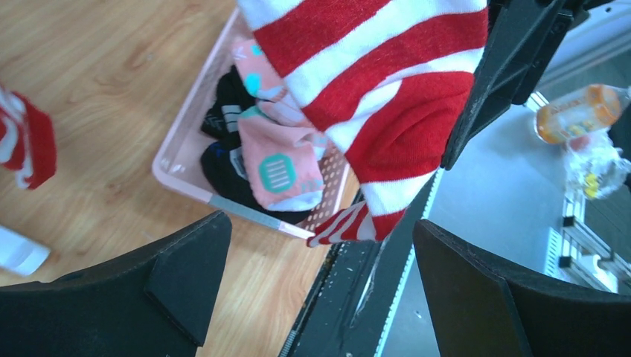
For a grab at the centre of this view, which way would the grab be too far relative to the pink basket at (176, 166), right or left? right
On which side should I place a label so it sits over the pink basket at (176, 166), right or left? left
